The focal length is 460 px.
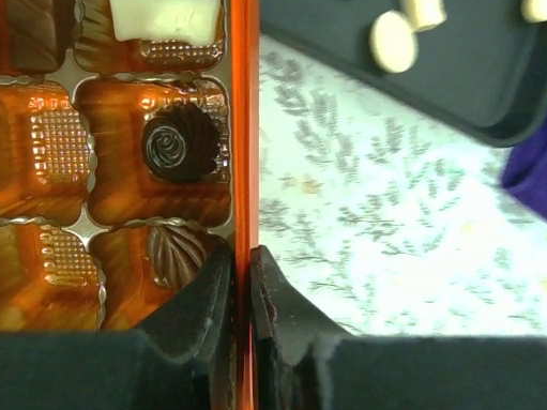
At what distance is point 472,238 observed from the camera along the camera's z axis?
14.27 inches

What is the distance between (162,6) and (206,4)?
0.016 metres

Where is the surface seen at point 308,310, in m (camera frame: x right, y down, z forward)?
(0.007, 0.020, 0.090)

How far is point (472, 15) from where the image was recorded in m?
0.342

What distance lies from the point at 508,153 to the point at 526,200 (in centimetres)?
3.8

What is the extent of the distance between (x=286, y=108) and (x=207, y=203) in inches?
6.20

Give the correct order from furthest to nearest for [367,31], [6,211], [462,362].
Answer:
[367,31] > [6,211] > [462,362]

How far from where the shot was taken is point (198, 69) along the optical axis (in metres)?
0.166

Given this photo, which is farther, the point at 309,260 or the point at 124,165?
the point at 309,260

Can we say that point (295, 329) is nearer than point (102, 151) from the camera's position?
Yes

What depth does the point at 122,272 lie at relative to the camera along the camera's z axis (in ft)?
0.554

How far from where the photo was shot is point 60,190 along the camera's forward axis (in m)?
0.169

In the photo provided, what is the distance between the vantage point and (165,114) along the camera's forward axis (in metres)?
0.167

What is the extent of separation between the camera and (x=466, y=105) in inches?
13.66

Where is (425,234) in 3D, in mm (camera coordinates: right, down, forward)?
(112, 22, 350)

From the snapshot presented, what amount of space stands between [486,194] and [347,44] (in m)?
0.158

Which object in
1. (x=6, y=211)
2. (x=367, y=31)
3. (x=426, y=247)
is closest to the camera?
(x=6, y=211)

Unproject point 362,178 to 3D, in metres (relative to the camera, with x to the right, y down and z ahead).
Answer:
(0.062, -0.019, 0.332)

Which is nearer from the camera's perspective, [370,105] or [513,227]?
[370,105]

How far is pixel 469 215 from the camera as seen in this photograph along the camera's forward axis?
360mm

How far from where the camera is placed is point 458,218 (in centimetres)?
35.8

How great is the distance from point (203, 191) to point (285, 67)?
0.538 ft

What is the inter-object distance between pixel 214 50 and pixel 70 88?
0.178ft
